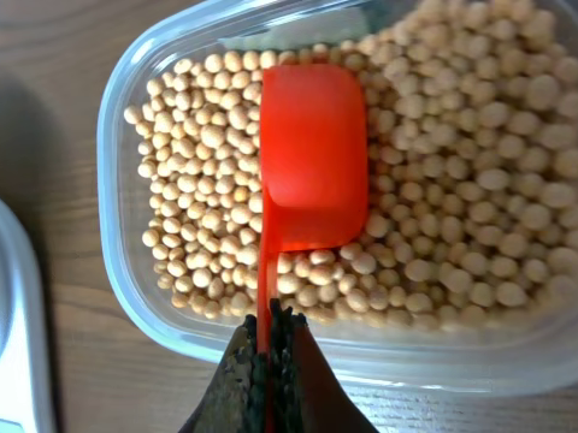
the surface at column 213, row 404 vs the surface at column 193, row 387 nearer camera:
the surface at column 213, row 404
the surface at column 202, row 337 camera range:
5.1 in
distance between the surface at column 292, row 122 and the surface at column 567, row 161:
2.7 in
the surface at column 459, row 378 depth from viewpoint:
4.0 in
